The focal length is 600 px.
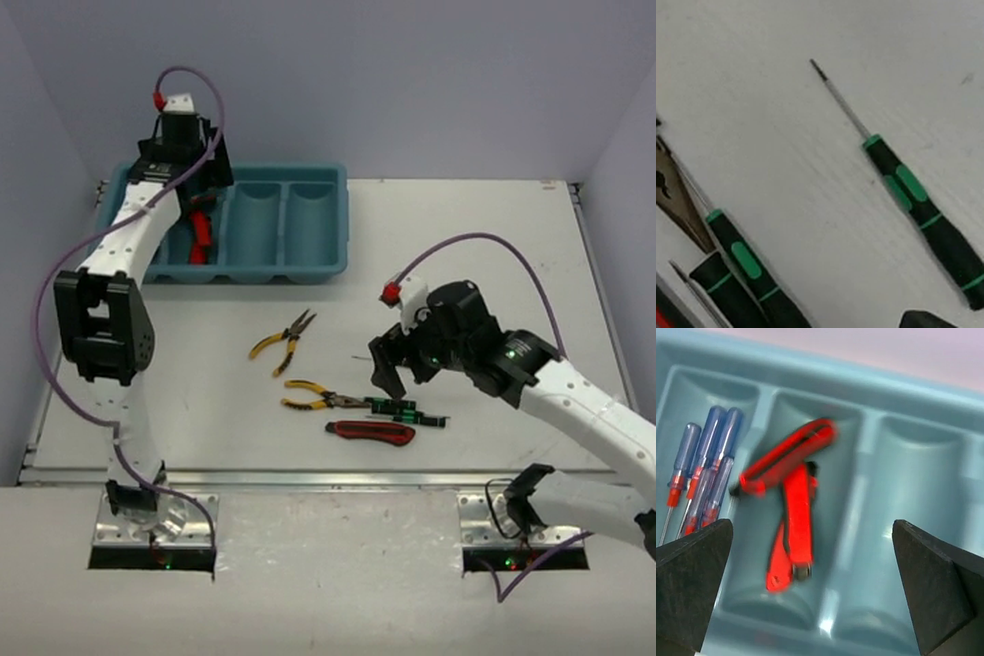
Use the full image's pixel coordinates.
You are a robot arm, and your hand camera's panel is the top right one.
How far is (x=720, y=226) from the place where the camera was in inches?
11.44

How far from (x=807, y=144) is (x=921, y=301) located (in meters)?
0.096

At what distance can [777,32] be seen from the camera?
309 mm

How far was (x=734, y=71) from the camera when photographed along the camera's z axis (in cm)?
30.6

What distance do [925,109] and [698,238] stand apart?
0.422 feet

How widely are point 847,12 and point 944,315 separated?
0.516 ft

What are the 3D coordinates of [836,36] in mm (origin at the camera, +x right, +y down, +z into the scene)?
(7, -62, 310)

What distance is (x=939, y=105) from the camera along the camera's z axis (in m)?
0.309

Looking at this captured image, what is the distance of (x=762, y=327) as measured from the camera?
284mm

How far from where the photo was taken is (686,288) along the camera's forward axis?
0.295 metres

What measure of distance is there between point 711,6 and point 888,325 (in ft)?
0.604

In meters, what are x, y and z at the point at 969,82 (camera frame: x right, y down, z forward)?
(0.071, -0.039, 0.310)

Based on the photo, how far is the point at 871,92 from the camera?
30.8cm

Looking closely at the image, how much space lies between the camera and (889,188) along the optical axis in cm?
30.4

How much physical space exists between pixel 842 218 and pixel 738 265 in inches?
2.26

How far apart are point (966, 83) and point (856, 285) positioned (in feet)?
0.368

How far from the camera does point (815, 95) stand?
12.07 inches

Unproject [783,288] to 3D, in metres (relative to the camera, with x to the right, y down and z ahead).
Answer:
(-0.018, 0.063, 0.298)
